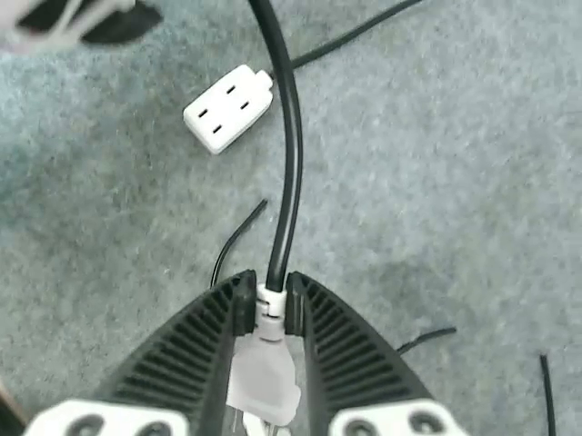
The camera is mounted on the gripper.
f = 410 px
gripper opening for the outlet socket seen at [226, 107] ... 34mm.
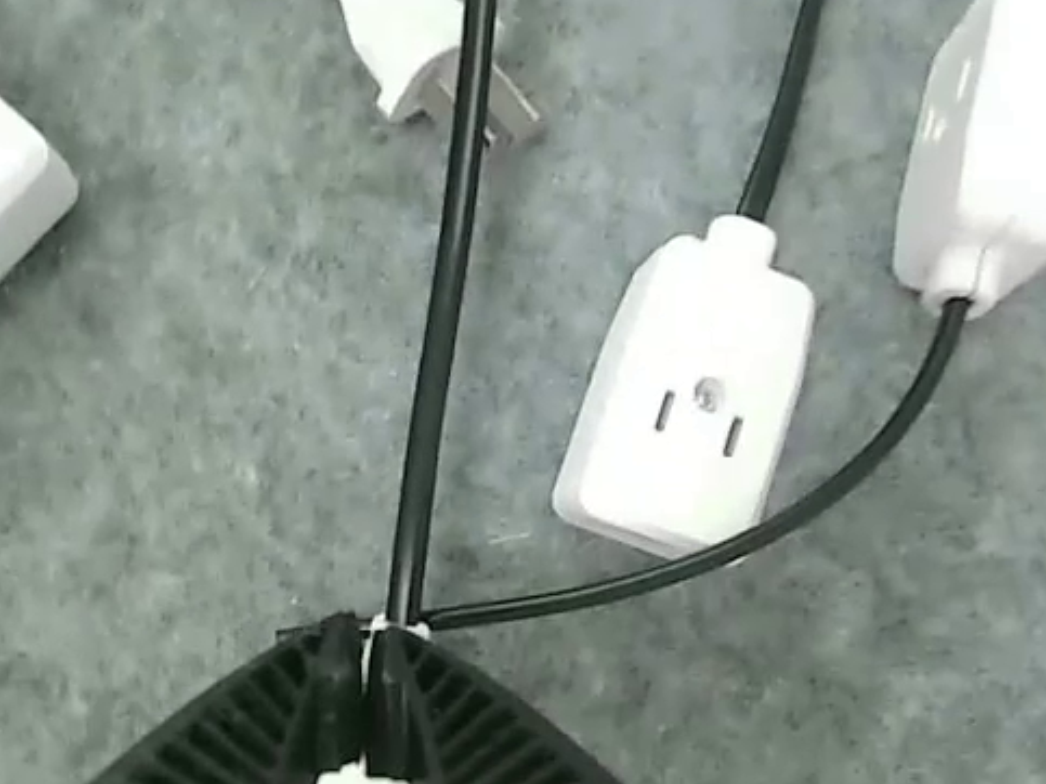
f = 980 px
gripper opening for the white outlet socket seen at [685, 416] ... 32mm.
